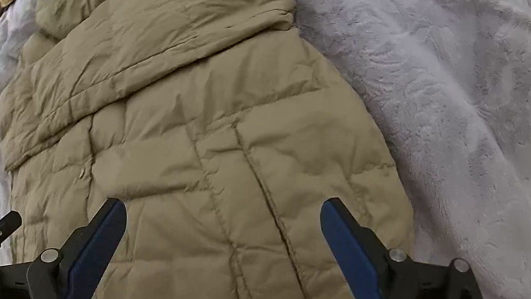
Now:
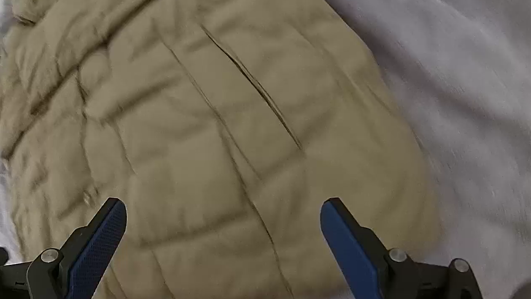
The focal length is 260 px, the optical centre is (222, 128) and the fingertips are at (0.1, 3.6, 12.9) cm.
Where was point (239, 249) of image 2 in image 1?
out of view
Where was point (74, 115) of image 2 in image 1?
[80, 169]
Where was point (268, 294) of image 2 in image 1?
out of view
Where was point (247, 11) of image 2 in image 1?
[291, 129]
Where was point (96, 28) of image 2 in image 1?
[114, 82]
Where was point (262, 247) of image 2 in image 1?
out of view
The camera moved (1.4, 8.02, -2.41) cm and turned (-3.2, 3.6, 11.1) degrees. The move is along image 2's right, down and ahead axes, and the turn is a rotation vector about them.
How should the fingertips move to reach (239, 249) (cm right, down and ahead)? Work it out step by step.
Same point in image 1: out of view, so can't triangulate
Depth by eye ≈ 17.2 cm
Right of the camera ≈ 1.3 cm
Down from the camera ≈ 8.7 cm
Offset = (right, down, depth) - fingertips = (1.3, 8.7, 17.2) - (0.1, 3.6, 12.9) = (1.2, 5.1, 4.3) cm
Would closing now pinch that exact spot? no
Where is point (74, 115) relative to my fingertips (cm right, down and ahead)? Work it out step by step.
Same point in image 1: (80, 169)
Lens distortion: too large to triangulate
Depth by eye ≈ 27.8 cm
Right of the camera ≈ -18.0 cm
Down from the camera ≈ -1.6 cm
Offset = (right, down, depth) - fingertips = (-18.0, -1.6, 27.8) - (0.1, 3.6, 12.9) = (-18.1, -5.2, 14.9) cm
Would closing now pinch that exact spot? no
